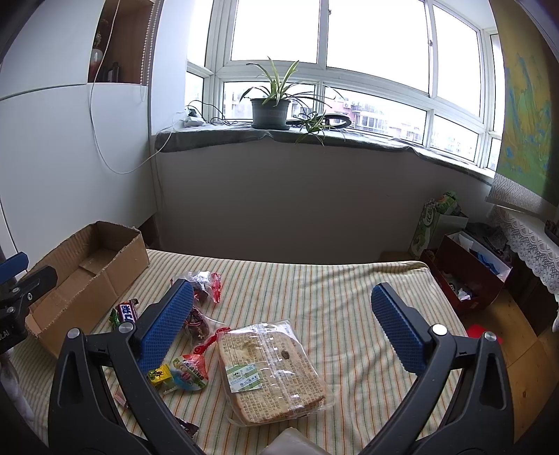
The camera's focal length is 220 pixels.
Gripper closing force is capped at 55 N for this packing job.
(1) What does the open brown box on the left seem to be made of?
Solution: Cardboard
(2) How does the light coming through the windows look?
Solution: Very bright and overexposed
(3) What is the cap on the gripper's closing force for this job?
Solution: The closing force is capped at 55 N.
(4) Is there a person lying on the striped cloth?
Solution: No, nobody is lying on the striped cloth.
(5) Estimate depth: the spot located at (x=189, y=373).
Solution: 0.166 metres, roughly.
